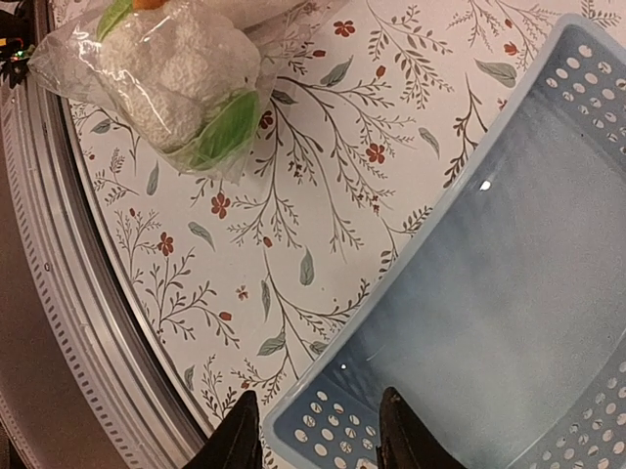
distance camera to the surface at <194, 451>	26.9 cm
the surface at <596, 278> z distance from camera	18.5 cm
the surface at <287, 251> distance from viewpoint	23.9 cm
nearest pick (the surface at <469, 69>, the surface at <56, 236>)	The surface at <469, 69>
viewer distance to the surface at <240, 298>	24.9 cm
